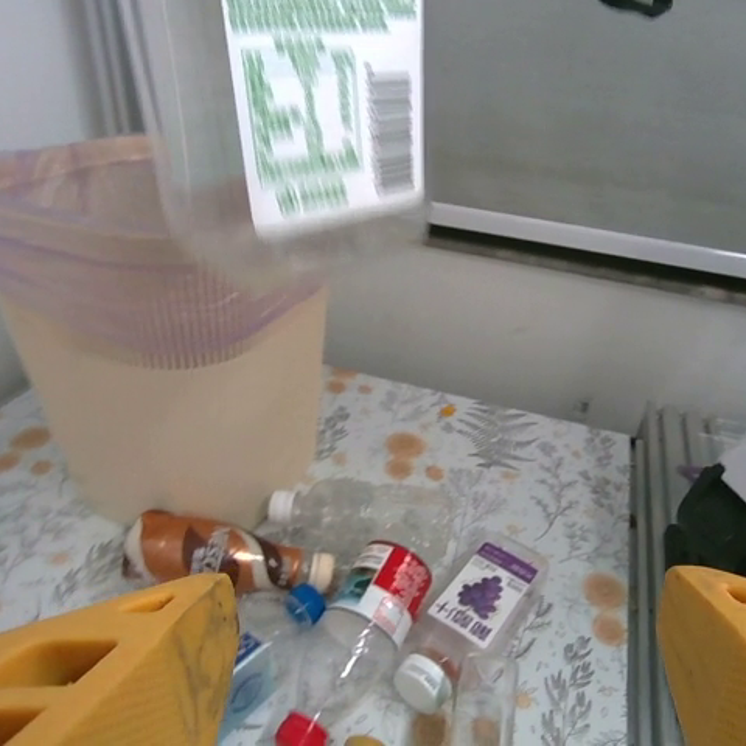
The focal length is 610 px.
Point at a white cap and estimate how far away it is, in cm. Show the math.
Position in the image: (421, 683)
Edge pixels: (402, 663), (443, 704)
Span in pixels = sqrt((443 - 402)^2 + (704 - 663)^2) = 58 px
True span ≈ 3.8 cm
Depth = focal length * true span / span in pixels = 610 * 3.8 / 58 = 40.0 cm
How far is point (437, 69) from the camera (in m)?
0.711
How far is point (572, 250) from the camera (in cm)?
79.0
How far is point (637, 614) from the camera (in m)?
0.533
